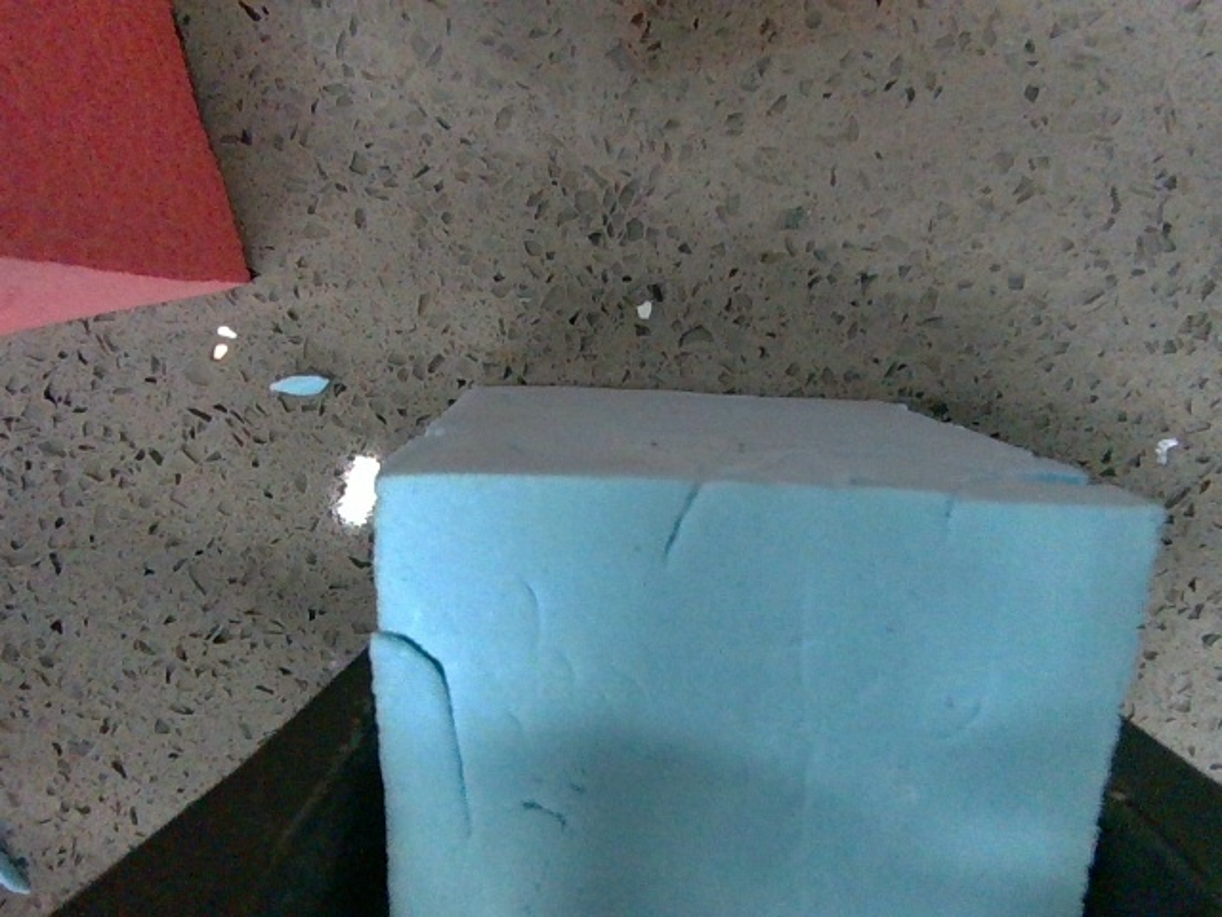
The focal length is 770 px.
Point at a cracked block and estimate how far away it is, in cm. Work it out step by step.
Pixel: (718, 654)
Endpoints: (373, 652), (1135, 652)
Size in pixels = 1135 − 373 = 762 px
Actual size ≈ 6.2 cm
Distance from the camera = focal length × actual size / size in pixels = 770 × 6.2 / 762 = 6.3 cm
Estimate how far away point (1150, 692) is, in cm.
13.3
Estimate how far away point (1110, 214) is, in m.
0.120
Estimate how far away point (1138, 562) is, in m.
0.060
